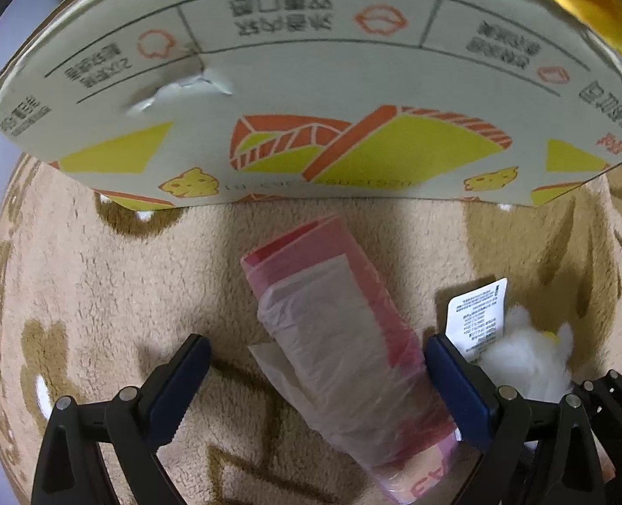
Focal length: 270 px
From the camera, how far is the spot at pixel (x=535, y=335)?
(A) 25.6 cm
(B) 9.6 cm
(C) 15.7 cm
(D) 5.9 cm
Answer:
(B) 9.6 cm
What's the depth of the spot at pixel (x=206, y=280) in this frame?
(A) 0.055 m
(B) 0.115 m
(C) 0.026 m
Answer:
(B) 0.115 m
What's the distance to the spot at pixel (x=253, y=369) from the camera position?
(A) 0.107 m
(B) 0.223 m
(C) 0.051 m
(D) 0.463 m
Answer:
(A) 0.107 m
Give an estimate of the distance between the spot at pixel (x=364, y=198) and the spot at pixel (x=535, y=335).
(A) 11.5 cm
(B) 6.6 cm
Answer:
(A) 11.5 cm
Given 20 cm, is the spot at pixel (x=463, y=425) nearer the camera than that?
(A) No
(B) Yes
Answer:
(B) Yes
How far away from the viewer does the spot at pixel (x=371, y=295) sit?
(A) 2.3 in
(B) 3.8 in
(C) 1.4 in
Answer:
(B) 3.8 in
